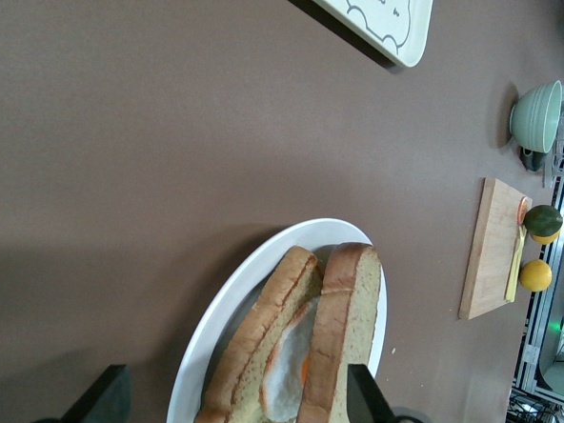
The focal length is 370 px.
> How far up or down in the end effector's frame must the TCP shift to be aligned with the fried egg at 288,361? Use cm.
down: 2.3 cm
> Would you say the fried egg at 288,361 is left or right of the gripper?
right
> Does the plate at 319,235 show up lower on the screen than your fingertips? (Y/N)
N
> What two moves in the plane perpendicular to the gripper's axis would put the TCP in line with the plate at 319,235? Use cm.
right: 4.9 cm; up: 5.3 cm
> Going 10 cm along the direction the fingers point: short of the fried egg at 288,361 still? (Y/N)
N
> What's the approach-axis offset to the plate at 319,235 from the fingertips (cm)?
~9.0 cm
